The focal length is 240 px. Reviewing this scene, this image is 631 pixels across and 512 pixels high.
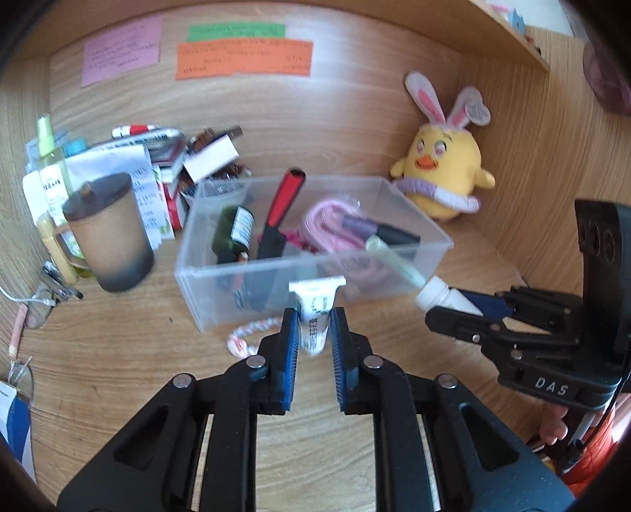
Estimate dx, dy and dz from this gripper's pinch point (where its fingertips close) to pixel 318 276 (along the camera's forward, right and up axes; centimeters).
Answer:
(6.6, 0.2, 1.7)

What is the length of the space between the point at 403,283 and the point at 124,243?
29.9 centimetres

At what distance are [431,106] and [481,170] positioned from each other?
0.504ft

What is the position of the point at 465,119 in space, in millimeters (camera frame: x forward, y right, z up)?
(329, 273, 246)

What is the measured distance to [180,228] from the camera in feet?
1.038

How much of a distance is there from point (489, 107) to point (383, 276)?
0.405 m

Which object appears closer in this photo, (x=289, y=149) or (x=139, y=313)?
(x=139, y=313)

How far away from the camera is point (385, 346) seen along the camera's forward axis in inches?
8.28

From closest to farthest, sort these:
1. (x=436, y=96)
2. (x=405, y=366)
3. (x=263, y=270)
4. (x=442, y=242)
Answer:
1. (x=263, y=270)
2. (x=405, y=366)
3. (x=442, y=242)
4. (x=436, y=96)

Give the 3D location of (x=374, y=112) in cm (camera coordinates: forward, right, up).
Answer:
(37.8, 10.8, 26.1)

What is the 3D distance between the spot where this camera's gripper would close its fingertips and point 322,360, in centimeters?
8.6

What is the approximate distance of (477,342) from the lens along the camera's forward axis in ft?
0.374

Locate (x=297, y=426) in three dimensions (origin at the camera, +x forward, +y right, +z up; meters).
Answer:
(0.147, -0.013, -0.128)

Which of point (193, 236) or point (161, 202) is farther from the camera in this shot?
point (161, 202)

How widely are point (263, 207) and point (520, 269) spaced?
0.444 meters

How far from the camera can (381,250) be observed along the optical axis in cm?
19.9

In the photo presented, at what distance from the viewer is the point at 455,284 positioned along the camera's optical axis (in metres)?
0.285

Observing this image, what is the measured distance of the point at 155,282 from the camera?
0.771 feet

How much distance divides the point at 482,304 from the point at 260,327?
0.188 meters

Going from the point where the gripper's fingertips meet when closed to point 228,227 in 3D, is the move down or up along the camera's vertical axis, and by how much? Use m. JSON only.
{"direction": "up", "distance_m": 0.065}

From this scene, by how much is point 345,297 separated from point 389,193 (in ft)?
0.567

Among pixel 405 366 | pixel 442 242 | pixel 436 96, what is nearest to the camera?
pixel 405 366

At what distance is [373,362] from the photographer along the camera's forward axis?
7.7 cm

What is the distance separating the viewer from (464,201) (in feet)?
1.059

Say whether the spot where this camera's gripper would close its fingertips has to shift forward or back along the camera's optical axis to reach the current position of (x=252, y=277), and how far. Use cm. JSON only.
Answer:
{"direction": "forward", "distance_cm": 4.5}

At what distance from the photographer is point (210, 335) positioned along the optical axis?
0.653 feet
